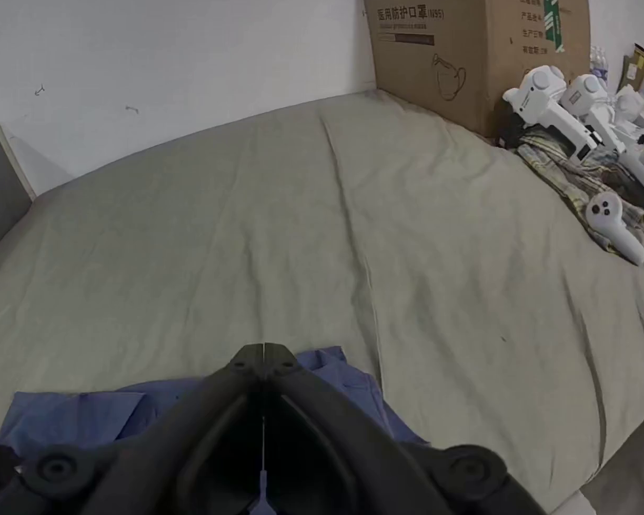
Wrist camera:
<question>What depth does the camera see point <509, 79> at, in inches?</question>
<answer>21.1in</answer>
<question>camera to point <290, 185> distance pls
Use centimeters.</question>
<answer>53.4cm</answer>
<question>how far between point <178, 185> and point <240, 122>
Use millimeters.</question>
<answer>448mm</answer>
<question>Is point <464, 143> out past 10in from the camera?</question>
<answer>Yes</answer>
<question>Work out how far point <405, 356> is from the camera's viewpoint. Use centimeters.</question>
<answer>27.5cm</answer>
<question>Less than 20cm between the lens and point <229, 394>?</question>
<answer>Yes</answer>
